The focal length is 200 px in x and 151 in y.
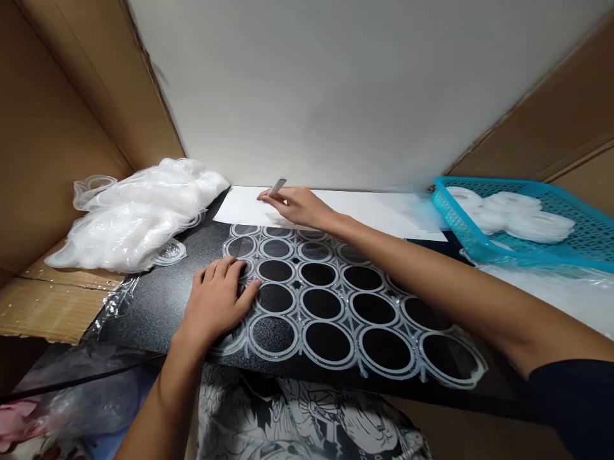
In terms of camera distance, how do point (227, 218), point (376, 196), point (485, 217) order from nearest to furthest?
point (227, 218) → point (485, 217) → point (376, 196)

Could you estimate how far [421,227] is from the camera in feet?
1.707

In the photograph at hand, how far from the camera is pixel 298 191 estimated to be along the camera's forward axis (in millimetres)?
334

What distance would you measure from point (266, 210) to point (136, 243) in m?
0.294

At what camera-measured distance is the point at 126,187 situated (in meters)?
0.284

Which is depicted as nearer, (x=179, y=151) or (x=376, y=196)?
(x=179, y=151)

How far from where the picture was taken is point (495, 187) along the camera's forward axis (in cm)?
57.7

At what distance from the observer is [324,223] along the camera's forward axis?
322 millimetres

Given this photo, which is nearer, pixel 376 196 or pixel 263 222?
pixel 263 222

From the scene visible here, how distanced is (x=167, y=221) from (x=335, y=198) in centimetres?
44.3

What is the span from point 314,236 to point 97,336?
1.388ft

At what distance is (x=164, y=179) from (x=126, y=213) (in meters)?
0.137

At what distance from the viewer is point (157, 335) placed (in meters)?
0.244

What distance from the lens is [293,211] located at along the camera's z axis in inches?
13.14

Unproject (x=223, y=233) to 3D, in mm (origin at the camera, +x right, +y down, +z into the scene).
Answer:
(-176, 11, 400)

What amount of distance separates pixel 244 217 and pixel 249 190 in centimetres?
14.6

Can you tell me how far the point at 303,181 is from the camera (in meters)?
0.566

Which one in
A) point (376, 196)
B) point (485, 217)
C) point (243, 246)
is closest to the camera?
point (243, 246)

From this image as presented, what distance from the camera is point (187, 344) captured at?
0.701ft

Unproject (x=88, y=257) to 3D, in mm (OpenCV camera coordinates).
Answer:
(-364, 65, 249)

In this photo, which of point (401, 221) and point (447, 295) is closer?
point (447, 295)

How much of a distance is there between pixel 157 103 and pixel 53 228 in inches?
15.29

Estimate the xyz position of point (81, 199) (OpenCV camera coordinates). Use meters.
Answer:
(-0.457, -0.084, 0.295)
